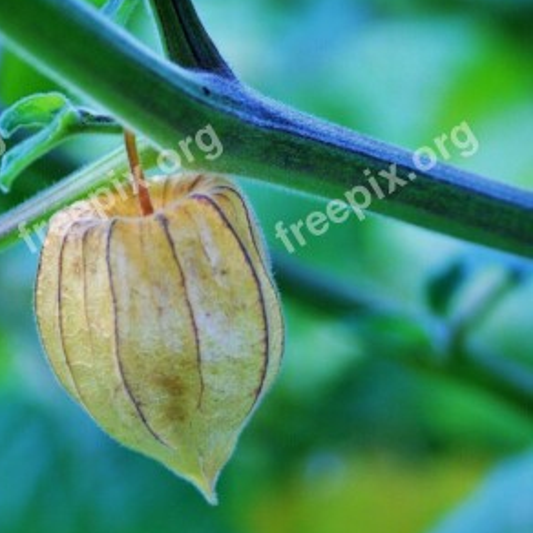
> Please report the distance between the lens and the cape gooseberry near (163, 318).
295 millimeters
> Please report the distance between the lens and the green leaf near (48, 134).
278 millimeters
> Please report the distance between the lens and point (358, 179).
283 millimeters
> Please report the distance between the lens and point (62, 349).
299 millimeters
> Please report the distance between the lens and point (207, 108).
278 millimeters
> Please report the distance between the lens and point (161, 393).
294 millimeters
